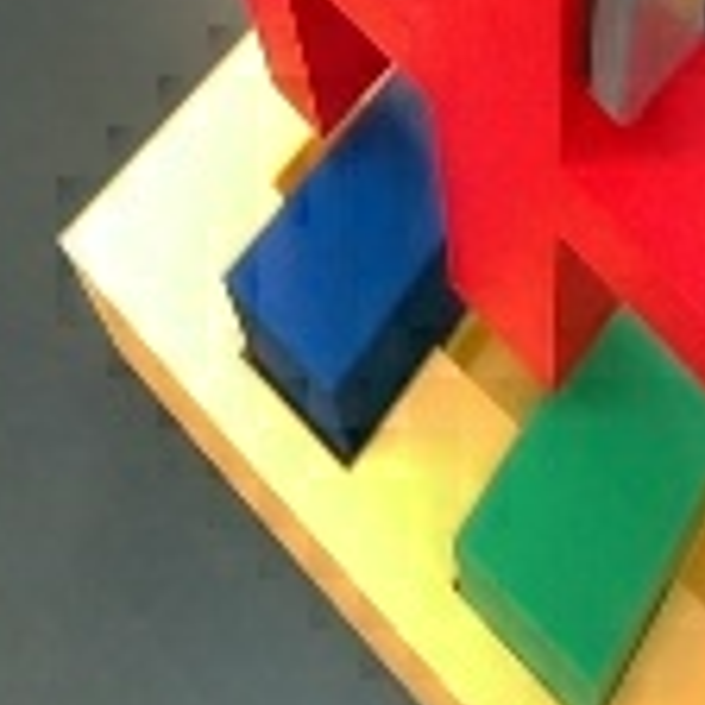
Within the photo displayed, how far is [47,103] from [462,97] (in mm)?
249

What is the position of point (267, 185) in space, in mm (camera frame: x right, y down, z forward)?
(-23, -35, 279)

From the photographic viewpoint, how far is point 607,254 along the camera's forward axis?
0.498ft

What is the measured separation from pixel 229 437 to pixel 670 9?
157 mm

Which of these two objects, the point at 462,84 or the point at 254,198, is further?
the point at 254,198

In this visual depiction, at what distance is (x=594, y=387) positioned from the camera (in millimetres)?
213

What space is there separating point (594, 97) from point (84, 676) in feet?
0.686

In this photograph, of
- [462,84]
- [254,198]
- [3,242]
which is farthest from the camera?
[3,242]

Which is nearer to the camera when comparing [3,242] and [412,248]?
[412,248]

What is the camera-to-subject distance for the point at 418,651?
228 millimetres

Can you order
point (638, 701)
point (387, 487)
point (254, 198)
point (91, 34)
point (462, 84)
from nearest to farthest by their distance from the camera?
1. point (462, 84)
2. point (638, 701)
3. point (387, 487)
4. point (254, 198)
5. point (91, 34)

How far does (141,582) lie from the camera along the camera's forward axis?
0.992 ft

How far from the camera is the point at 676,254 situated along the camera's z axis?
5.50 inches

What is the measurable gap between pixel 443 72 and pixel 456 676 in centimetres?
10.8

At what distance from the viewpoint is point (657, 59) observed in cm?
12.8

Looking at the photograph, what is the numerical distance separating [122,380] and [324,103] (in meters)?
0.126

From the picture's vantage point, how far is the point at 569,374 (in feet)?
0.702

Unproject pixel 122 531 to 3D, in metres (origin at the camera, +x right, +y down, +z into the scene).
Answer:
(-0.066, 0.038, 0.309)

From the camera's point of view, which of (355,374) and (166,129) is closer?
(355,374)

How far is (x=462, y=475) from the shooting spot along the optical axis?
0.241 m

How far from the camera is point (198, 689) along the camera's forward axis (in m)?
0.289

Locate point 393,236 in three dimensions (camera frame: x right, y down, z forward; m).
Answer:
(0.010, -0.021, 0.236)
